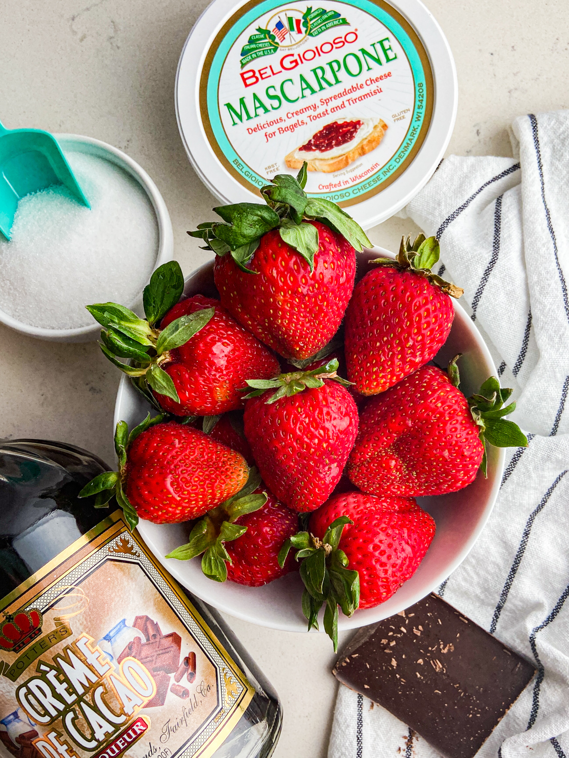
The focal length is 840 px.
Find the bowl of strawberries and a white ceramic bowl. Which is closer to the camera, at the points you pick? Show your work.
Bowl of strawberries: at (303, 418), depth ≈ 29.2 cm
White ceramic bowl: at (445, 508), depth ≈ 34.6 cm
Depths: 29.2 < 34.6
Closer to the camera: bowl of strawberries
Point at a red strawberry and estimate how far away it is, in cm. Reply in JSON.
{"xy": [182, 348], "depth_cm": 30.3}
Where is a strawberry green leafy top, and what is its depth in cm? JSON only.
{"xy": [280, 218], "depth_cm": 28.5}
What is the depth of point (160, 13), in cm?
40.8
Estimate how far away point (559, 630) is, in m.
0.396
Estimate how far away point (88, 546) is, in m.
0.313
